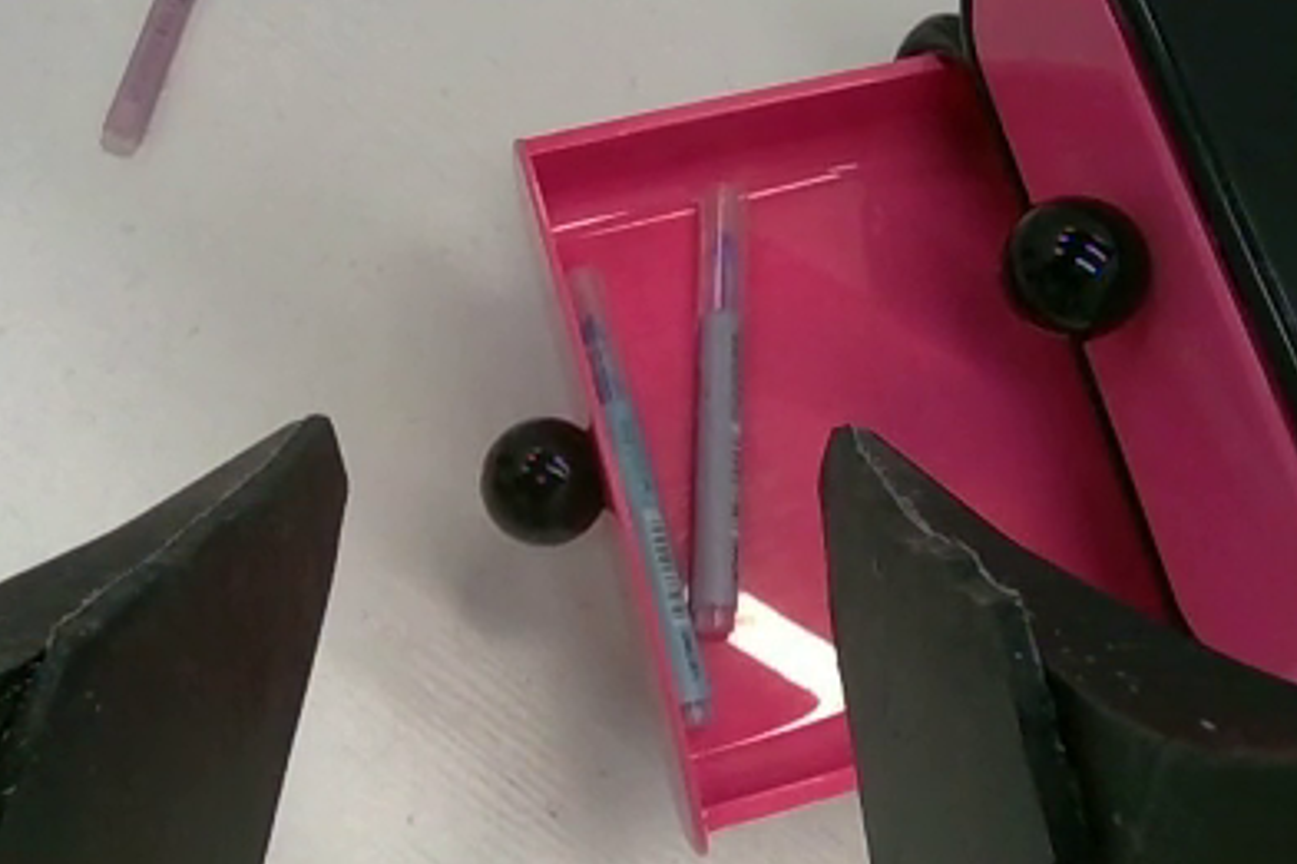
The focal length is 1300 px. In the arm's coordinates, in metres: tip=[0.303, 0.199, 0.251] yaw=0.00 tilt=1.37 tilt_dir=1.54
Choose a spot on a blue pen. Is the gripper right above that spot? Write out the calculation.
Blue pen: pixel (626, 445)
Spot straight below the gripper: (475, 765)
Offset right in the picture: about 0.030 m
Offset up in the picture: about 0.066 m
Picture right, in the arm's axes = (cos(yaw), sin(yaw)) = (cos(0.00), sin(0.00)) = (1.000, 0.000)
Picture up, in the arm's axes = (-sin(yaw), cos(yaw)) = (0.000, 1.000)
Move = offset right * picture right + offset up * picture up = 0.030 * (1.000, 0.000) + 0.066 * (0.000, 1.000) = (0.030, 0.066) m
Goal = tip + move = (0.303, 0.199) + (0.030, 0.066) = (0.333, 0.265) m
Length of the move = sqrt(0.030^2 + 0.066^2) = 0.072 m
Lined up (within 0.02 m)? 0.072 >= 0.02, so no
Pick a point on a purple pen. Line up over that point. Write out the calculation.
Purple pen: pixel (157, 44)
Spot straight below the gripper: (475, 765)
Offset right in the picture: about -0.118 m
Offset up in the picture: about 0.220 m
Picture right, in the arm's axes = (cos(yaw), sin(yaw)) = (cos(0.00), sin(0.00)) = (1.000, 0.000)
Picture up, in the arm's axes = (-sin(yaw), cos(yaw)) = (0.000, 1.000)
Move = offset right * picture right + offset up * picture up = -0.118 * (1.000, 0.000) + 0.220 * (0.000, 1.000) = (-0.118, 0.220) m
Goal = tip + move = (0.303, 0.199) + (-0.118, 0.220) = (0.185, 0.419) m
Length of the move = sqrt((-0.118)^2 + 0.220^2) = 0.250 m
Lined up before the move (within 0.02 m)? 0.250 >= 0.02, so no
